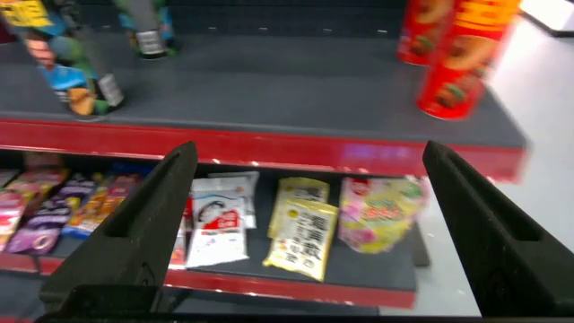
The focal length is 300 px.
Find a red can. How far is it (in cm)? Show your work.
Pixel: (453, 86)
Edges: (439, 43), (490, 64)
Span in pixels = sqrt((490 - 439)^2 + (64 - 43)^2) = 55 px
True span: about 5.7 cm
Depth = focal length * true span / span in pixels = 300 * 5.7 / 55 = 31.1 cm
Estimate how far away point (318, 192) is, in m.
0.80
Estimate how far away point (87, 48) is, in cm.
32.2
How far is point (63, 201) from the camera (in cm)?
80.3
